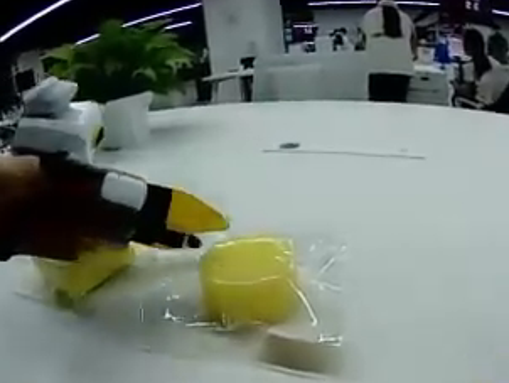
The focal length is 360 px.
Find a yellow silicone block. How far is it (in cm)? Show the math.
Pixel: (246, 272)
Edges: (203, 286), (295, 277)
Apparent span = √((295 - 203)² + (286 - 277)²) = 92 px
Physical span ≈ 6.7 cm
Depth = focal length × physical span / apparent span = 360 × 6.7 / 92 = 26.2 cm
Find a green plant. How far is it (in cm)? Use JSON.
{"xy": [127, 61], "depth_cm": 70.7}
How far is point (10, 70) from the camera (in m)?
4.609
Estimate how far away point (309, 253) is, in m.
0.331
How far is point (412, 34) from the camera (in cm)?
214.5
